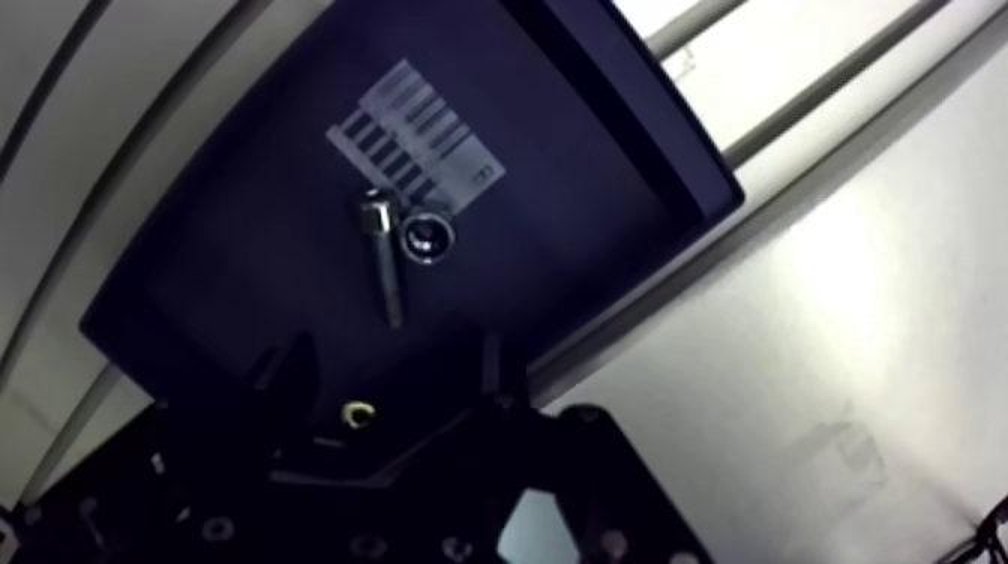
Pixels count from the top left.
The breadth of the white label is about 0.034 m.
